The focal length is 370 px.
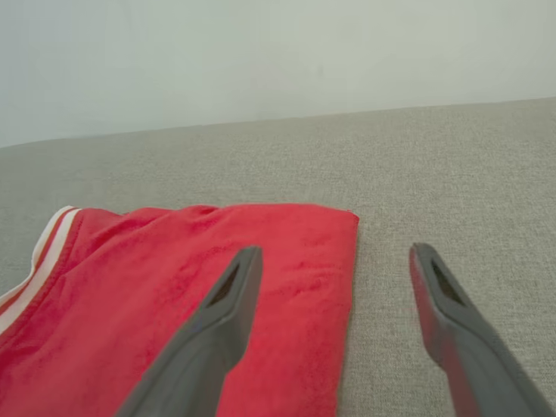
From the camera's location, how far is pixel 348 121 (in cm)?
41.4

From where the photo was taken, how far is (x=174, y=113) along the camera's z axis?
0.705 meters

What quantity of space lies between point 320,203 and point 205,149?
0.181m

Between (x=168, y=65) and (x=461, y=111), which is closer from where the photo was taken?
(x=461, y=111)

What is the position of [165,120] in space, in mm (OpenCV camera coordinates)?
(-194, -154, 720)

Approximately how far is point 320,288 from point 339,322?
0.022m

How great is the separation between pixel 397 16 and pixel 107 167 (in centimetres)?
41.3

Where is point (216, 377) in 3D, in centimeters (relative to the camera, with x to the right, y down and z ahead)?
(-1.3, 3.6, 7.9)

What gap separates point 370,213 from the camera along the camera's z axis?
272 millimetres

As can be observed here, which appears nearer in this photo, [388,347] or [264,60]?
[388,347]

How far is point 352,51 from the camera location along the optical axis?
55.3 cm

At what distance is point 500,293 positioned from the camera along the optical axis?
19.4cm

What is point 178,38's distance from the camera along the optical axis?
622 millimetres

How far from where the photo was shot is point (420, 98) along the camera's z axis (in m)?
0.560

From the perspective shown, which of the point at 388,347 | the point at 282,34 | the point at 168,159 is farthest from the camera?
the point at 282,34

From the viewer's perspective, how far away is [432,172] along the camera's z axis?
0.957 ft

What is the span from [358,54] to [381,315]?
1.491 feet
